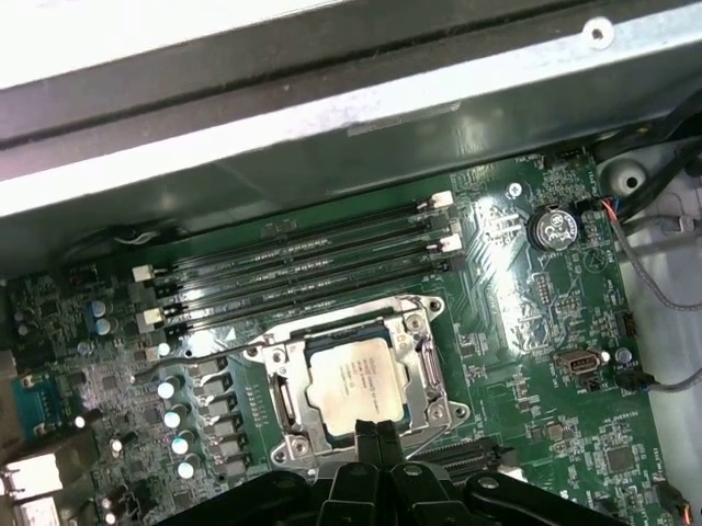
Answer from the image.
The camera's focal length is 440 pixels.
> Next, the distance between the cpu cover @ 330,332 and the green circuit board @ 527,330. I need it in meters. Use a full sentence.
The estimated distance from the green circuit board @ 527,330 to the cpu cover @ 330,332 is 0.099 m.
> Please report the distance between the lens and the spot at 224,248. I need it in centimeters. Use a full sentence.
Measured from the camera, the spot at 224,248 is 21.6 cm away.
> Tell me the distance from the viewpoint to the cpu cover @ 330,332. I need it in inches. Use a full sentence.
In this image, the depth of the cpu cover @ 330,332 is roughly 8.4 in.
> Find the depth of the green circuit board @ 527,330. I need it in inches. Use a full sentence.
The green circuit board @ 527,330 is at a depth of 8.6 in.
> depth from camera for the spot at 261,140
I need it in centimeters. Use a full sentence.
From the lens, the spot at 261,140 is about 6.8 cm away.
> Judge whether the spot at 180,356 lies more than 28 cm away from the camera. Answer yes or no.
no
